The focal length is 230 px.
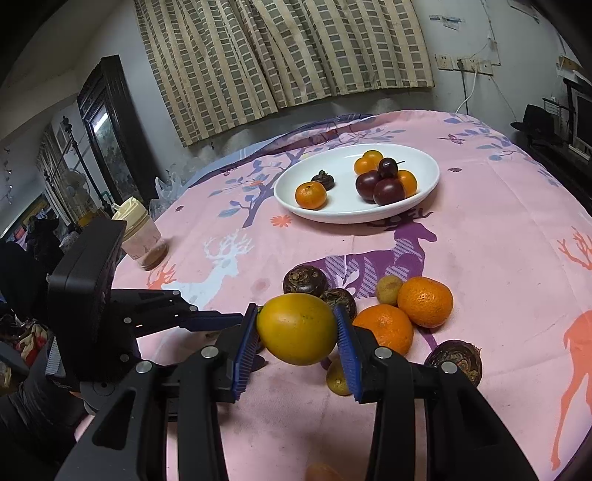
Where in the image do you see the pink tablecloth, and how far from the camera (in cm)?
(481, 240), 18.5 cm

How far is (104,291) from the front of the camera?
3.70 inches

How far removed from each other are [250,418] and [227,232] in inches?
11.11

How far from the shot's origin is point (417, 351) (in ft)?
0.459

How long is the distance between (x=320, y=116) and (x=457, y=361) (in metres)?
1.194

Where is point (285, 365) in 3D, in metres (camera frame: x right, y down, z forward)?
(-0.009, 0.090, 0.166)

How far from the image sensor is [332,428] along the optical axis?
117mm

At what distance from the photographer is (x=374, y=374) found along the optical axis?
2.74 inches

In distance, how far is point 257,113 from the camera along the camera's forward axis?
3.131 ft

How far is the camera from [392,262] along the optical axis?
0.211 m

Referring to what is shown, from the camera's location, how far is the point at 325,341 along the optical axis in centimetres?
10.3

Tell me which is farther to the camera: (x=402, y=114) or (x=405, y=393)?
(x=402, y=114)

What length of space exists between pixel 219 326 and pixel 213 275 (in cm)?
11.2

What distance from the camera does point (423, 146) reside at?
0.400 m

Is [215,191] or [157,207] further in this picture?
[157,207]

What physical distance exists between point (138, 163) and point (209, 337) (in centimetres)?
163.0

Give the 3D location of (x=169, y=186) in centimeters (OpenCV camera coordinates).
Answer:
(-83.7, -42.9, 128.2)
